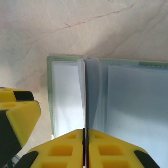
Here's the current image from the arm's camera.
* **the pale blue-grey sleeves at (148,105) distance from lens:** 11.1cm
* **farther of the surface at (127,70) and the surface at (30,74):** the surface at (30,74)
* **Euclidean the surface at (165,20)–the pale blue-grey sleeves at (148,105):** 6.3cm
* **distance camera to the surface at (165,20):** 9.1cm
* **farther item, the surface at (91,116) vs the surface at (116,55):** the surface at (91,116)
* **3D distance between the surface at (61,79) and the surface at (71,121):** 5.2cm
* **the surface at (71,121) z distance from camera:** 16.7cm
